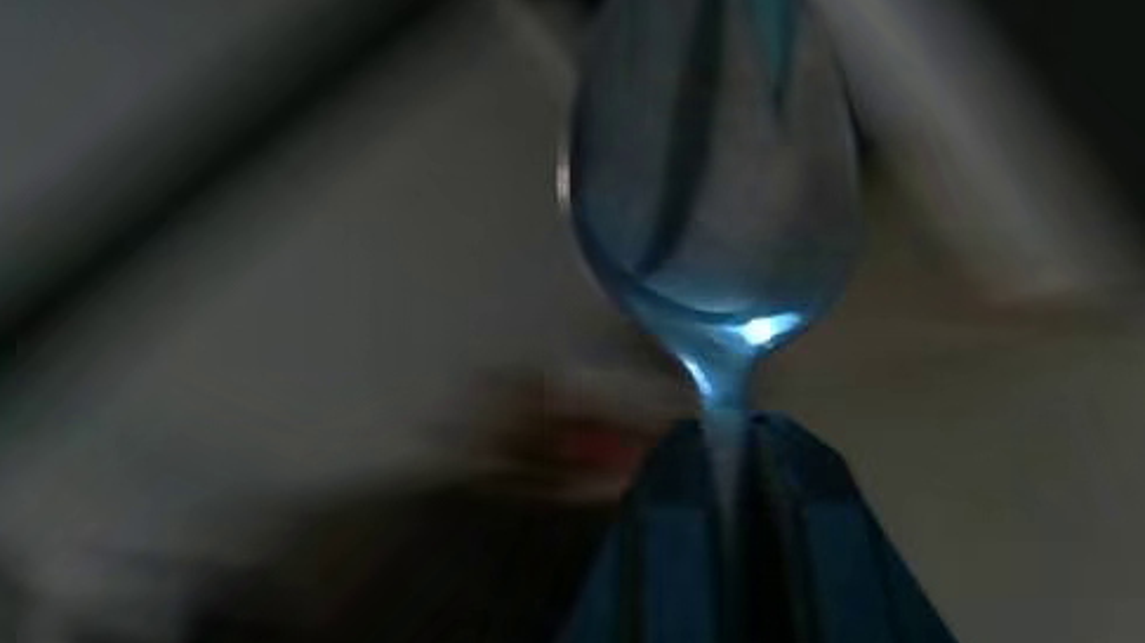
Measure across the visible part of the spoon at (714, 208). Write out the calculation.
Real size: about 4.2 cm
Opposite edges: (597, 272), (852, 135)
Size in pixels = sqrt((852 - 597)^2 + (272 - 135)^2) = 289 px
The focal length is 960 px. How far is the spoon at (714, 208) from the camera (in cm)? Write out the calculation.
Depth = focal length * real size / size in pixels = 960 * 4.2 / 289 = 14.0 cm
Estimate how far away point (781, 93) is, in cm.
13.0
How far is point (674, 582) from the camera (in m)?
0.076
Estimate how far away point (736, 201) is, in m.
0.128
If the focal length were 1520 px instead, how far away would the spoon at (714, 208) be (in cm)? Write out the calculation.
Depth = focal length * real size / size in pixels = 1520 * 4.2 / 289 = 22.1 cm
